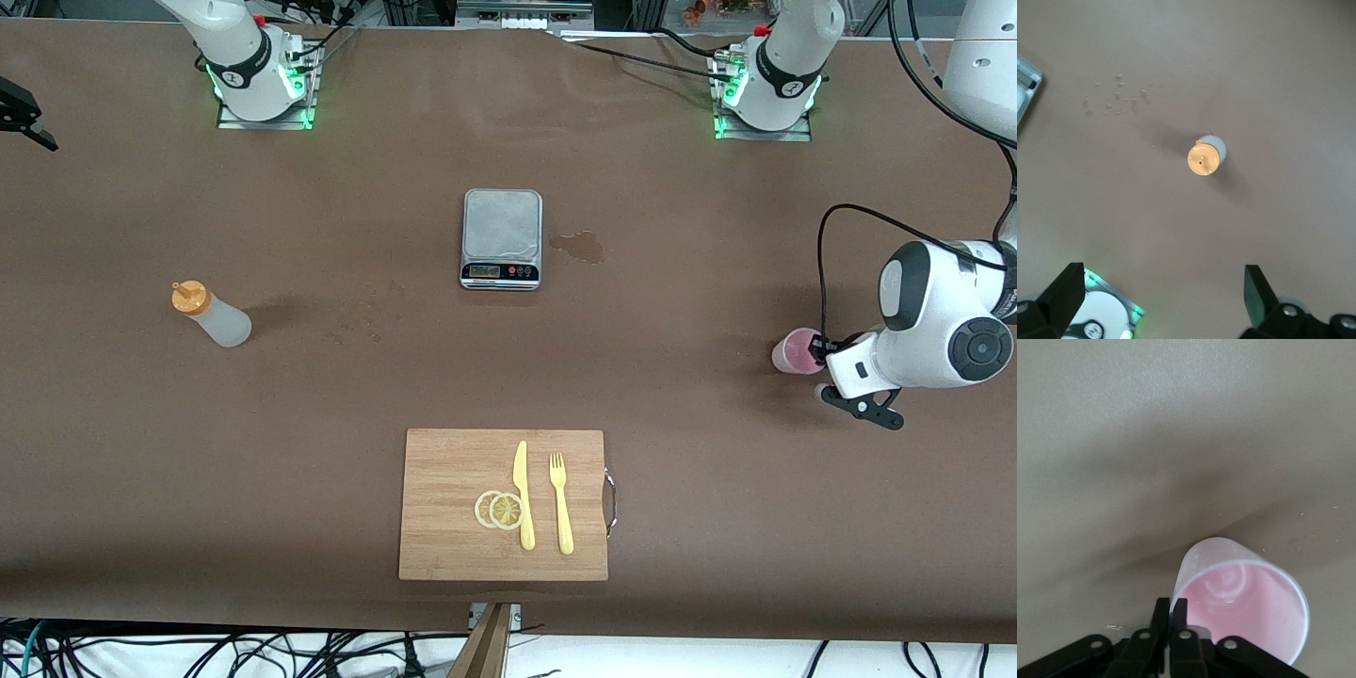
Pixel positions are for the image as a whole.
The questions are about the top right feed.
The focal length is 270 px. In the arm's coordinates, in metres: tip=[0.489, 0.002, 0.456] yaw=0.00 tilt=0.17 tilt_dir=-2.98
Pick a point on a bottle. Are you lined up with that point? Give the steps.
Bottle: at (1204, 155)
Where the gripper would land: (1211, 168)
Offset right in the image ≈ -0.003 m
Offset up in the image ≈ 0.043 m
Image right, in the arm's axes = (cos(yaw), sin(yaw)) = (cos(0.00), sin(0.00)) = (1.000, 0.000)
Image up, in the arm's axes = (-sin(yaw), cos(yaw)) = (0.000, 1.000)
Move = offset right × image right + offset up × image up = -0.003 × (1.000, 0.000) + 0.043 × (0.000, 1.000) = (-0.003, 0.043) m
Target = tip + move = (0.489, 0.002) + (-0.003, 0.043) = (0.486, 0.045) m
Length of the move = √((-0.003)² + 0.043²) = 0.043 m
Lined up (within 0.02 m)? 0.043 ≥ 0.02, so no
